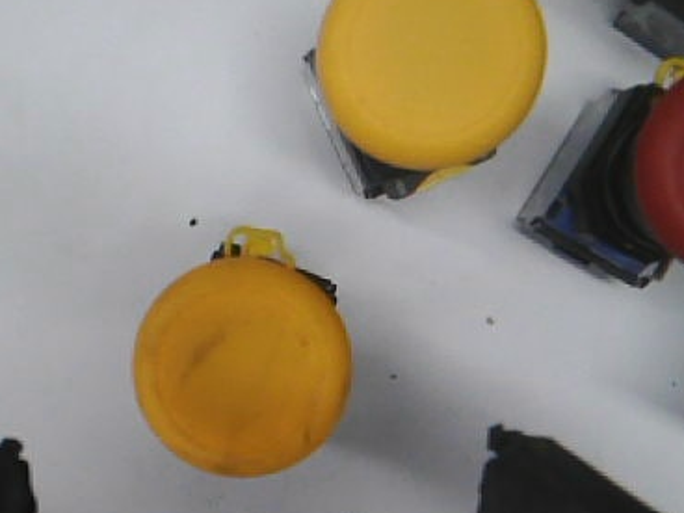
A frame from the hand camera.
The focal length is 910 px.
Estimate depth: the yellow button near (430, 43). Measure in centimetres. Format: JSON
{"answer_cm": 15}
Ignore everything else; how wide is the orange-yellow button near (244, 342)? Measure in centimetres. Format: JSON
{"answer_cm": 4}
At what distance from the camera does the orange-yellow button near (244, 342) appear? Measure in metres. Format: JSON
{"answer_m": 0.16}
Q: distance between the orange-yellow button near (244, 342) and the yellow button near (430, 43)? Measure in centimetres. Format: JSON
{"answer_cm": 6}
